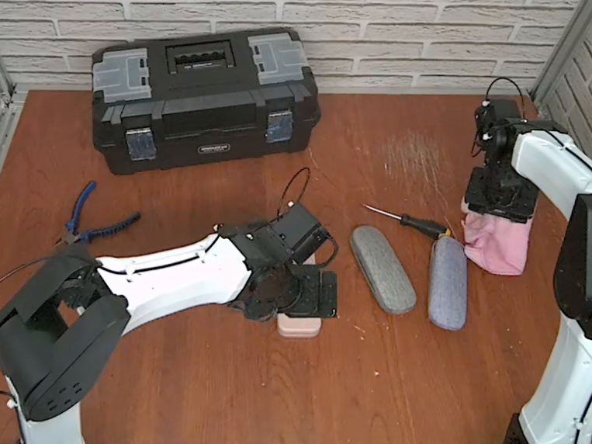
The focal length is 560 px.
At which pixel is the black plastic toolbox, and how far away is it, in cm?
(199, 99), 97.4 cm
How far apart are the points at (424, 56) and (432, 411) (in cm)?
70.4
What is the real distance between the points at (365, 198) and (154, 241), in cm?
40.0
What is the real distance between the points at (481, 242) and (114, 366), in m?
0.642
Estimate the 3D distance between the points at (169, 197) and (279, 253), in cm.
41.2
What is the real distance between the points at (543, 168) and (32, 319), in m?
0.585
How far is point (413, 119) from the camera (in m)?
1.192
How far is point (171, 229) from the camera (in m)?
1.022
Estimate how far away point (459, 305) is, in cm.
89.6
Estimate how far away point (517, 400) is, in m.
0.839
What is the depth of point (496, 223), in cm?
92.9
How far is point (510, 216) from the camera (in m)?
0.891
